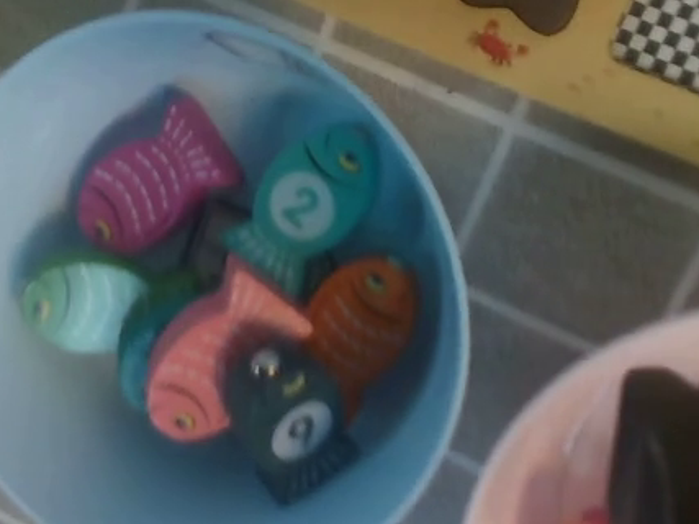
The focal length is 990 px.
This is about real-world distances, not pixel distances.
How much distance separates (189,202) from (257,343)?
0.136 feet

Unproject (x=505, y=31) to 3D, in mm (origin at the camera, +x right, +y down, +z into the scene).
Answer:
(33, -49, 210)

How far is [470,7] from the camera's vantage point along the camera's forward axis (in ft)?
0.693

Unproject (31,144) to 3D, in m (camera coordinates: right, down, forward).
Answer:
(-0.071, -0.026, 0.220)

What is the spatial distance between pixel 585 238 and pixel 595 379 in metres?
0.033

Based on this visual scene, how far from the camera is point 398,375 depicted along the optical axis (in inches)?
8.90

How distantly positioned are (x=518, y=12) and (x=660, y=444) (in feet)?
0.421

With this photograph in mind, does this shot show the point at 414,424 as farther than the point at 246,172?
No

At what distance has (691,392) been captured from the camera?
0.352ft

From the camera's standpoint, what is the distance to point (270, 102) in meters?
0.228

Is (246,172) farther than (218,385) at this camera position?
Yes

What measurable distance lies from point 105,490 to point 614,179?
133mm

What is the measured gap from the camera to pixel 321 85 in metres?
0.211

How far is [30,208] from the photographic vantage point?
0.760 feet

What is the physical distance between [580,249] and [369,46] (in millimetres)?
65

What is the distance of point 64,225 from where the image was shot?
0.241 m

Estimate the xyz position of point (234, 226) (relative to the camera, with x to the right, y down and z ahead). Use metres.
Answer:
(-0.026, -0.008, 0.225)

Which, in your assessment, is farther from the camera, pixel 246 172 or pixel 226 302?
pixel 246 172

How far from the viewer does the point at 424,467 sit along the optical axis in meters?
0.191

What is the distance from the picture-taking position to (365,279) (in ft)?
0.718

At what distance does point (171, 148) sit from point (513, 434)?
99 mm
